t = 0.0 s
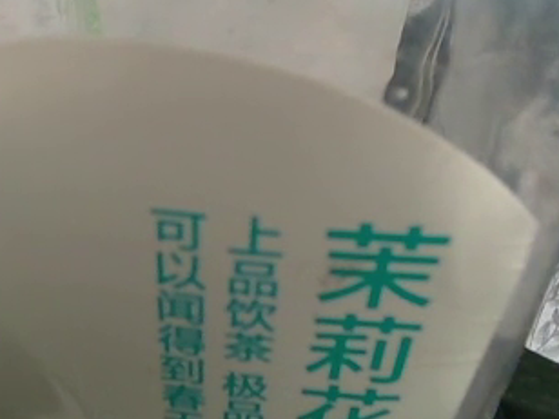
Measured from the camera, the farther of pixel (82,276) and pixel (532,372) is pixel (532,372).
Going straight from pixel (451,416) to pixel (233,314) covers 3 cm.
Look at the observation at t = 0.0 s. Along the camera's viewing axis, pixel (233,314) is 6 cm out.
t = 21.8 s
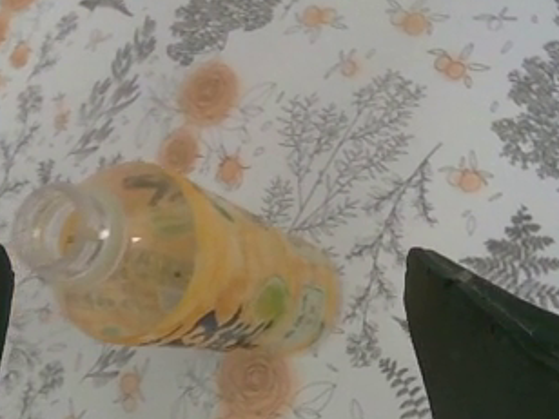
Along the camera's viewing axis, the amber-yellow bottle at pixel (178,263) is 22 cm out.
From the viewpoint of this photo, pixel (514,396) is 10 cm away.
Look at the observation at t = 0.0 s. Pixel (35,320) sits 7 cm from the camera.
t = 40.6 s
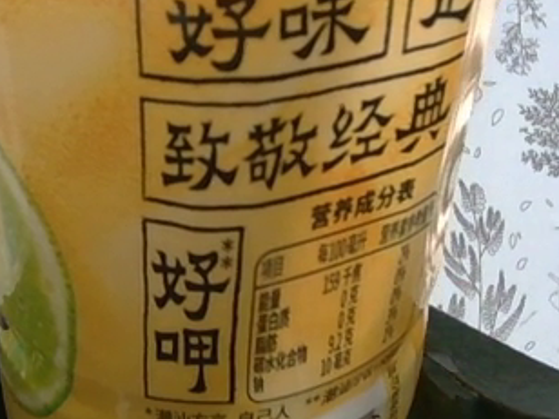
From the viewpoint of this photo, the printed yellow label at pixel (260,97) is 6 cm away.
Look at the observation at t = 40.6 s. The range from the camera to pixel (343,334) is 7 cm.
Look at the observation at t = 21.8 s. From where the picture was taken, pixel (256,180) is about 41 cm away.
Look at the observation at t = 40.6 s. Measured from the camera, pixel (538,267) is 32 cm away.
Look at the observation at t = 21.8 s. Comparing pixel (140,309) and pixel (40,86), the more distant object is pixel (40,86).
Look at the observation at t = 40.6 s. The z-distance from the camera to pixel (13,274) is 7 cm.
